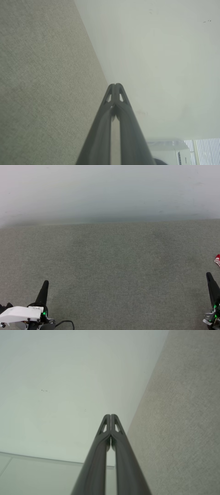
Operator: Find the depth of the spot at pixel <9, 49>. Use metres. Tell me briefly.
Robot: The camera is 0.136 m from the spot at pixel <9, 49>.
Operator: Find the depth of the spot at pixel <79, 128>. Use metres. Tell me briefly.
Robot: The camera is 0.238 m from the spot at pixel <79, 128>.
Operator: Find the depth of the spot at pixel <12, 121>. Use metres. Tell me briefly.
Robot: The camera is 0.134 m from the spot at pixel <12, 121>.
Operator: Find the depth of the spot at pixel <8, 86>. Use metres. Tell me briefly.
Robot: The camera is 0.133 m from the spot at pixel <8, 86>.
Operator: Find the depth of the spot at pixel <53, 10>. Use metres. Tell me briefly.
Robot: The camera is 0.209 m from the spot at pixel <53, 10>.
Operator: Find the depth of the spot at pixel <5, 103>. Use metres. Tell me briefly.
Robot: The camera is 0.130 m from the spot at pixel <5, 103>.
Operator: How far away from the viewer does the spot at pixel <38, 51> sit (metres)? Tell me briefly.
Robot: Somewhere near 0.171 m.
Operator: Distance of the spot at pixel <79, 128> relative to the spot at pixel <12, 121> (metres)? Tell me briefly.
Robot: Around 0.125 m, point to point.
